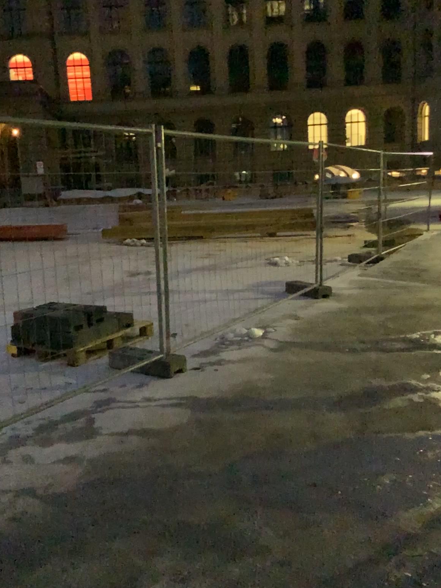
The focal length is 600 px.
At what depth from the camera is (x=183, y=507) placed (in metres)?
2.92

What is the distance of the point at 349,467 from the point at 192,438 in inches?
38.0

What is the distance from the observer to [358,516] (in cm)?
281

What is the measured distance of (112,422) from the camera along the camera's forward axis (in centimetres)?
396

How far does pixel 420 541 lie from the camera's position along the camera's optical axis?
2.60 meters

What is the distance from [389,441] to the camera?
11.7 feet

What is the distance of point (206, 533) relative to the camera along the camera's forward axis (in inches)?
106

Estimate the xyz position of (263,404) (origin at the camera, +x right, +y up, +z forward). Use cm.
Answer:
(30, -77, 421)

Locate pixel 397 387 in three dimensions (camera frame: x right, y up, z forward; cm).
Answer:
(130, -69, 446)

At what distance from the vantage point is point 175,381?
15.3 feet

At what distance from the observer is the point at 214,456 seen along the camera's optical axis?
3467 mm

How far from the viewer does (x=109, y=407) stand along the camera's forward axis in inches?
165

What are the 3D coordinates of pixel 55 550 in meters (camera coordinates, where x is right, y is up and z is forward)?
(-0.71, -1.11, 2.58)
